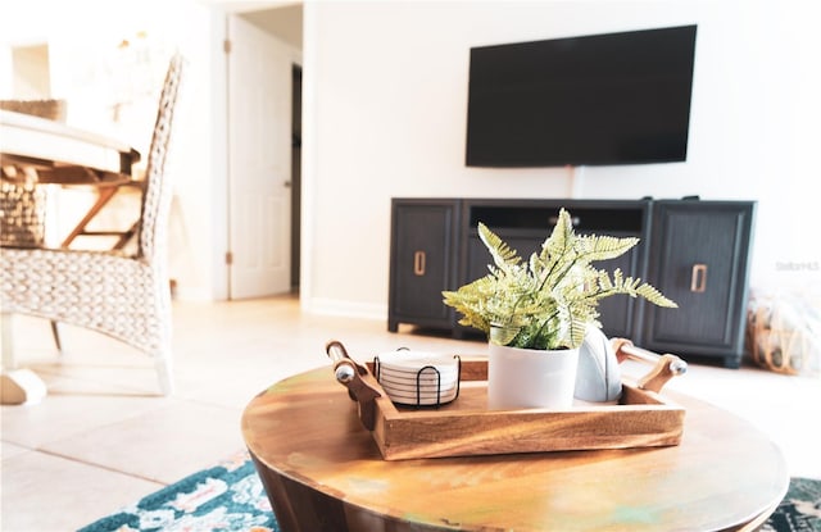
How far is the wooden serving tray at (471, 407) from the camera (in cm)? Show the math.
Endpoints: (349, 396), (683, 412)
Actual span: about 34.8 cm
Span in pixels = sqrt((683 - 349)^2 + (412 - 396)^2) = 334 px
Focal length: about 480 px
Depth = focal length * actual span / span in pixels = 480 * 34.8 / 334 = 50.0 cm
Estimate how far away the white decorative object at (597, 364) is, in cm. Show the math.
Endpoints: (596, 326), (588, 402)
Actual span: about 10.2 cm
Span in pixels = sqrt((596 - 588)^2 + (402 - 326)^2) = 76 px
Depth = focal length * actual span / span in pixels = 480 * 10.2 / 76 = 64.4 cm
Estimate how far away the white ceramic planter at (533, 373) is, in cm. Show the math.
Endpoints: (487, 377), (576, 377)
Actual span: about 9.9 cm
Span in pixels = 576 - 487 = 89 px
Depth = focal length * actual span / span in pixels = 480 * 9.9 / 89 = 53.4 cm
